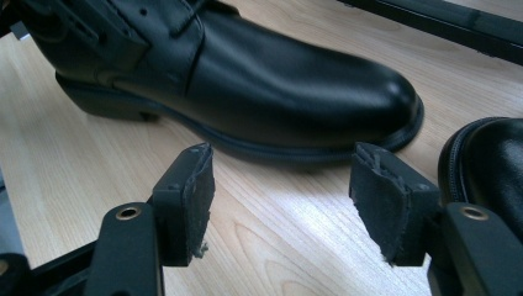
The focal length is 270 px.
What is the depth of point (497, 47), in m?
0.20
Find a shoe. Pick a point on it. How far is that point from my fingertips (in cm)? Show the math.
Where the fingertips would meet: at (282, 163), depth ≈ 11.2 cm
Shoe: at (281, 99), depth ≈ 15.7 cm
Ahead = object depth − fingertip depth = 15.7 − 11.2 = 4.5 cm
Right of the fingertips ≈ 0.3 cm
Down from the fingertips ≈ -3.5 cm
Total distance = √(ahead² + right² + down²) = √(4.5² + 0.3² + (-3.5)²) = 5.7 cm
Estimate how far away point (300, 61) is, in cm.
16.6
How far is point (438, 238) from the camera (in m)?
0.07
